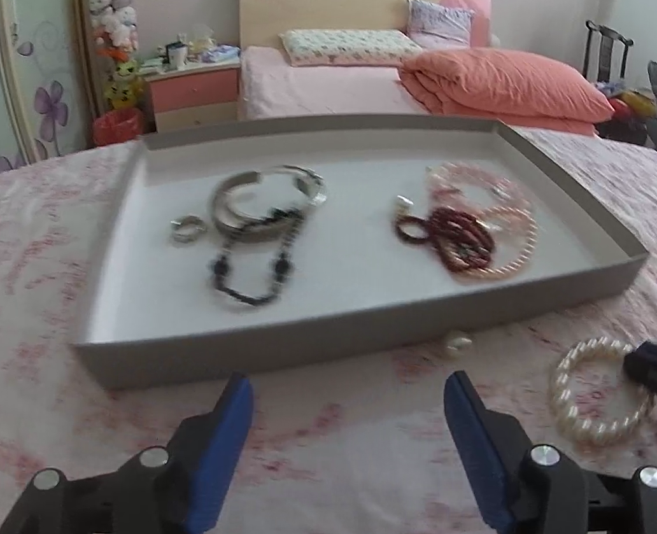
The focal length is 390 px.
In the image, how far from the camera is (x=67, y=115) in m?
1.504

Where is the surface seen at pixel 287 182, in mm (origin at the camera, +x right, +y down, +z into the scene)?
(-31, -62, 285)

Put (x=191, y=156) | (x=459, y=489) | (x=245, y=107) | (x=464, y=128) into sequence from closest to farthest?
(x=459, y=489) → (x=191, y=156) → (x=464, y=128) → (x=245, y=107)

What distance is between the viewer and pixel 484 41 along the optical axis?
6.668ft

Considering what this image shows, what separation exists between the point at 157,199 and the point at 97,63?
6.751 feet

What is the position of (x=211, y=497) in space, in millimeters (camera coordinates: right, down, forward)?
(-26, 49, 71)

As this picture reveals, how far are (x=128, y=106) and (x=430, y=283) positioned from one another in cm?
209.1

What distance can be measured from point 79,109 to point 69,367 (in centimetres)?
210.2

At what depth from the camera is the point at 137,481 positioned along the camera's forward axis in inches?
2.47

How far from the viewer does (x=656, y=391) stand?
136 mm

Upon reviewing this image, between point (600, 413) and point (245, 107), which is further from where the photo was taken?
point (245, 107)

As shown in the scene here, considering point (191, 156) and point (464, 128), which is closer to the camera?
point (191, 156)

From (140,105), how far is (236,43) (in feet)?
2.053

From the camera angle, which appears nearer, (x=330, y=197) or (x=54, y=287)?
(x=54, y=287)

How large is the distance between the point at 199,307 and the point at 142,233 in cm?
8.3

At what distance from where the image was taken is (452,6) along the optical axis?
6.179 feet

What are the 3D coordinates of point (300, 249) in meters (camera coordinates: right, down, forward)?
(-0.016, -0.010, 0.231)

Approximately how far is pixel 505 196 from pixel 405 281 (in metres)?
0.133

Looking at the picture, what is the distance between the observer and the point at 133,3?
1.555 m

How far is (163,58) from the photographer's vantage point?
1.714 metres

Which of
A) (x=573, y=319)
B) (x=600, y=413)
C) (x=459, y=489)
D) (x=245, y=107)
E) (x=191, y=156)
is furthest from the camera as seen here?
(x=245, y=107)

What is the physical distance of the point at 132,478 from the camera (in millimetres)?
63

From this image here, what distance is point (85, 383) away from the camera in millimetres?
157
